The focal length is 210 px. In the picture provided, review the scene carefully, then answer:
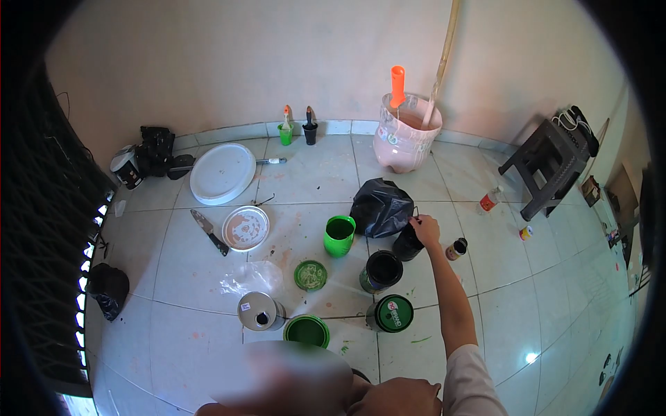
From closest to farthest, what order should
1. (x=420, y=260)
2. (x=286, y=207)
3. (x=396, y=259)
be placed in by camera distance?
(x=396, y=259) < (x=420, y=260) < (x=286, y=207)

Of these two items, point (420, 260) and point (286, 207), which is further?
point (286, 207)

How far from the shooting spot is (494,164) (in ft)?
3.075

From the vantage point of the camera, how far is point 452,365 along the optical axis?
226mm

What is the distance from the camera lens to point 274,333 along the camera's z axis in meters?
0.539

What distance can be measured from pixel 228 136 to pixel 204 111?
0.186m

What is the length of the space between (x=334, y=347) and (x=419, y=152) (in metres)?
0.719

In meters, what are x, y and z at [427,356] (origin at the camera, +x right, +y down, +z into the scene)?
(0.297, 0.430, 0.500)

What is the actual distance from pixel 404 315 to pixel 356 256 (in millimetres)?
264

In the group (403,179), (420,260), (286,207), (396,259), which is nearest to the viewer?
(396,259)

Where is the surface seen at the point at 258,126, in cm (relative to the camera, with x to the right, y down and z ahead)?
(-34.3, -42.1, 90.7)

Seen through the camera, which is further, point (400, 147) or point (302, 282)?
point (400, 147)

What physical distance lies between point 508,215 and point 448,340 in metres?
0.841

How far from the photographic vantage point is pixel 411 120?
799 millimetres

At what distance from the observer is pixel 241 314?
44.7cm

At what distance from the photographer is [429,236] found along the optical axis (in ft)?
1.635

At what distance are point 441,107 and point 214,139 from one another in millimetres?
1110

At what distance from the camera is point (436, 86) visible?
1.902 feet

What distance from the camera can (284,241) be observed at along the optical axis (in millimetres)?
689

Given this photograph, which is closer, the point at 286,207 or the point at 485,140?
the point at 286,207

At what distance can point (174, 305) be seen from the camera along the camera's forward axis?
21.07 inches

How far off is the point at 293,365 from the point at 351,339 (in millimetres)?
188

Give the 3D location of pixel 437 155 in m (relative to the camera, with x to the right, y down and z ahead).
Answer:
(0.529, -0.296, 0.935)
